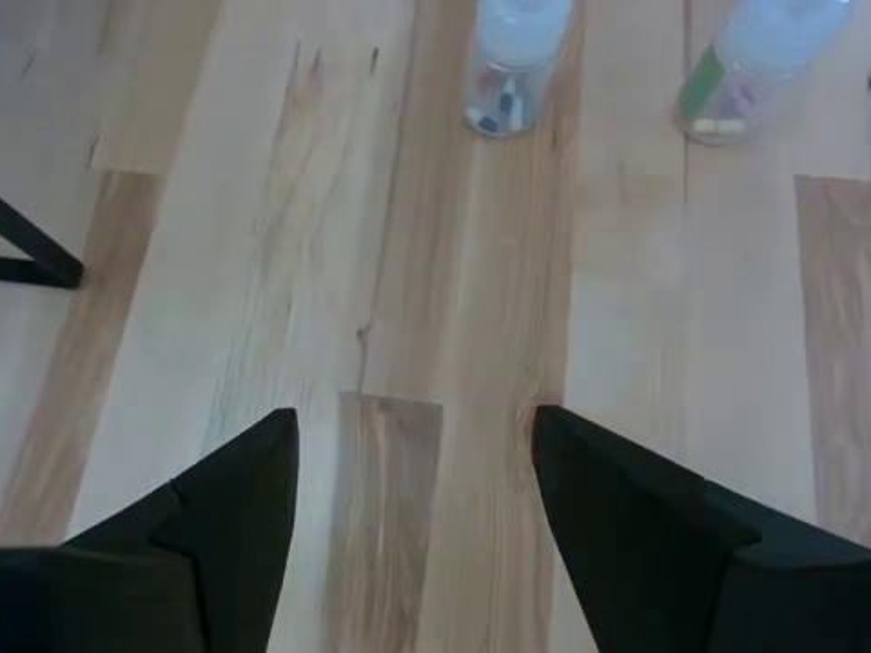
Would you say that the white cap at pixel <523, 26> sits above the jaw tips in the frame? Yes.
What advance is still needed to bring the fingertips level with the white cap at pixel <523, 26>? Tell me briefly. 13.1 cm in the pointing direction.
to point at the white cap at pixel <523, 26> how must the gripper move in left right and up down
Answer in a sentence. You'd go 4.6 cm right and 8.6 cm up.
